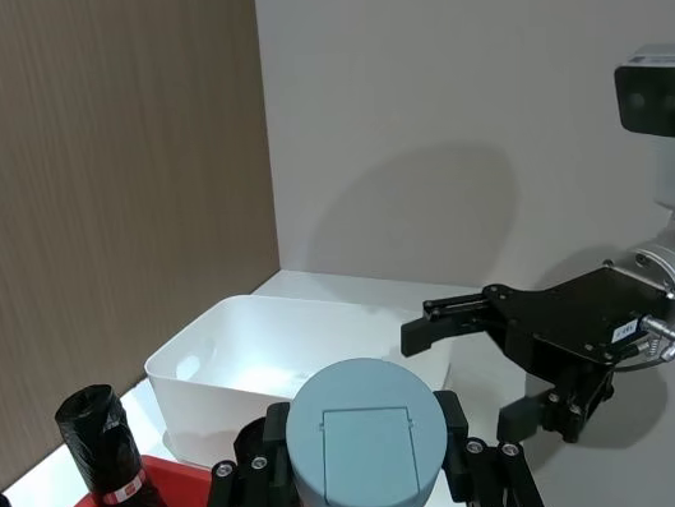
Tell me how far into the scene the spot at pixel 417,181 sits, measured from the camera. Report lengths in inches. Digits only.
34.6

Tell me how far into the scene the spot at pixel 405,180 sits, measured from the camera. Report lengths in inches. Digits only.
34.9

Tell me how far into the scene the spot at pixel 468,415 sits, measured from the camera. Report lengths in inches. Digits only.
22.8

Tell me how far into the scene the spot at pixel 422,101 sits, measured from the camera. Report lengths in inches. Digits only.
32.7

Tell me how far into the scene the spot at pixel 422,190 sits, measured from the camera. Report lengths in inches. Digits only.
34.7

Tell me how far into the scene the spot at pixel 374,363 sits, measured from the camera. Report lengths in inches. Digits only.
6.7

